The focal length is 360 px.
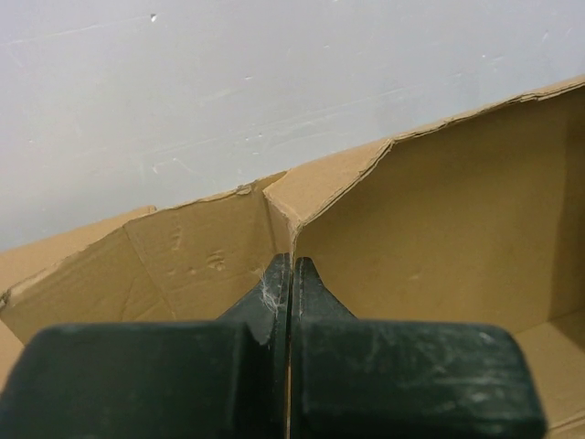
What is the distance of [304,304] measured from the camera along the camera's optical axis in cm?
9.4

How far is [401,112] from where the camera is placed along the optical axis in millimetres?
490

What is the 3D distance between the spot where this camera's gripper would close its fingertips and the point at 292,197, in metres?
0.03

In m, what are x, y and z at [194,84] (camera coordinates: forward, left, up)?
(0.389, 0.108, 0.149)

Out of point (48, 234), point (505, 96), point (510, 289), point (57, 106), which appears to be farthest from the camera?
point (505, 96)

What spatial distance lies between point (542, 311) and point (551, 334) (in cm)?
1.8

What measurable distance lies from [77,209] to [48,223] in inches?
1.43

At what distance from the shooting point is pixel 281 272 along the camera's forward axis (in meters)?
0.12

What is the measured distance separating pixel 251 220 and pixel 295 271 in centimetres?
7.5

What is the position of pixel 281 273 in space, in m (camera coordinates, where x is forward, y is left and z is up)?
(0.121, 0.004, -0.018)

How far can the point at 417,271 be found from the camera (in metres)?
0.21

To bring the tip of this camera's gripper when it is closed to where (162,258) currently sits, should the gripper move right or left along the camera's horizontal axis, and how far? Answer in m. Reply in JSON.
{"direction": "left", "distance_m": 0.069}

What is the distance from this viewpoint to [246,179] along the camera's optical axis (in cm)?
46.6

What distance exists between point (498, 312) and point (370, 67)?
12.76 inches

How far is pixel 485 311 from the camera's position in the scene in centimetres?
24.4

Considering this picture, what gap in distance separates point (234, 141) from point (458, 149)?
1.002 ft

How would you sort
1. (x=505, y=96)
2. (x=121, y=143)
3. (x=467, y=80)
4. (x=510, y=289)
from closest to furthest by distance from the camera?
(x=510, y=289), (x=121, y=143), (x=467, y=80), (x=505, y=96)

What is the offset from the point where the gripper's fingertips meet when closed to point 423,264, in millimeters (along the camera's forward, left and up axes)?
(64, -80, -9)

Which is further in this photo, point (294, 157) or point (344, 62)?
point (294, 157)

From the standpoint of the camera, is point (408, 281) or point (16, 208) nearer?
point (408, 281)

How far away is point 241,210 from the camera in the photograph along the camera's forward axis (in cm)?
19.0

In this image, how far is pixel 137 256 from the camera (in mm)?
191

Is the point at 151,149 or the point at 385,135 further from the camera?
the point at 385,135

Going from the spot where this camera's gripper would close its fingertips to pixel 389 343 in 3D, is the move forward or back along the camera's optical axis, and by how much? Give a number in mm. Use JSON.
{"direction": "back", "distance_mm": 116}

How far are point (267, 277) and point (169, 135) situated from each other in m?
0.34

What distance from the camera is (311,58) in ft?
1.36

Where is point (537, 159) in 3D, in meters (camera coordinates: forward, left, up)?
(0.194, -0.134, 0.034)
